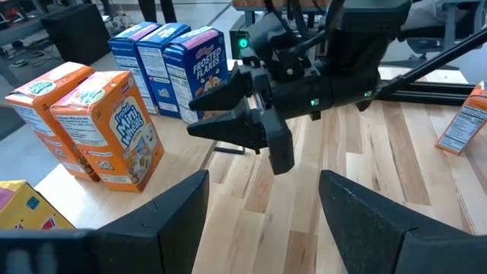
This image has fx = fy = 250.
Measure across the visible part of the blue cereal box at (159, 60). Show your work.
Actual span: about 10.6 cm
Edges: (155, 100), (164, 25)
Span in pixels = sqrt((164 - 155)^2 + (100 - 25)^2) = 76 px
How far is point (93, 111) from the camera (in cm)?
21.3
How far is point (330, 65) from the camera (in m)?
0.250
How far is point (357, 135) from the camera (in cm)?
54.2
